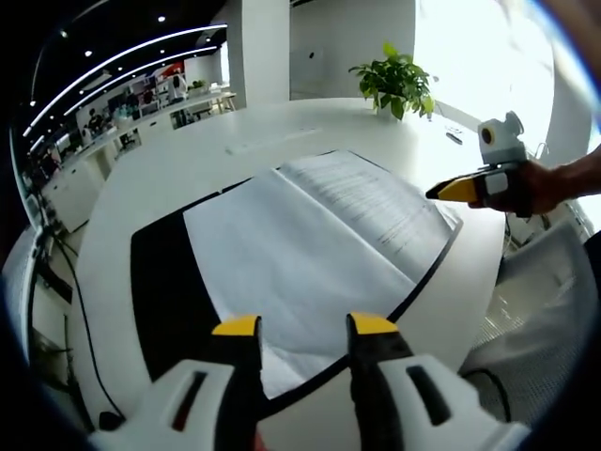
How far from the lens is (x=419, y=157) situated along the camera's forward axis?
45.3 centimetres

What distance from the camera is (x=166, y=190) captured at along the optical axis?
0.341 meters

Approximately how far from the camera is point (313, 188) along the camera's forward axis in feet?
0.997

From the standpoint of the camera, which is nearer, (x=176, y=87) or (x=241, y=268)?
(x=241, y=268)

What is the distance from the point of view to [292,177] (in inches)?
12.97

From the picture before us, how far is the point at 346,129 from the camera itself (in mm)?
584

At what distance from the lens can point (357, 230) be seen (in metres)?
0.243

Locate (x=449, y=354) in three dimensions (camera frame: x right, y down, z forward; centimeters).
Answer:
(15.1, 13.3, 12.9)

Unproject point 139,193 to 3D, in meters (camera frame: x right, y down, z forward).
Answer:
(-0.387, -0.076, 0.344)

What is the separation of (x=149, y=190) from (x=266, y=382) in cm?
44.4

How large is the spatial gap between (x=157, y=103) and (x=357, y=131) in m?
4.047

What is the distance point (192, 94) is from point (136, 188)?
4.201 meters

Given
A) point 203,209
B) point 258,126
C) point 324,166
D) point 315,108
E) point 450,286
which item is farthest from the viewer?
point 315,108

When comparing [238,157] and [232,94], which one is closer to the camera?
[238,157]

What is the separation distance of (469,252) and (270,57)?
3.065 meters

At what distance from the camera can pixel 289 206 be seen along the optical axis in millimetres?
280

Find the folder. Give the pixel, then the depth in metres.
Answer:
[168, 291], 0.185 metres

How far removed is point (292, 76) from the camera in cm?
286.8
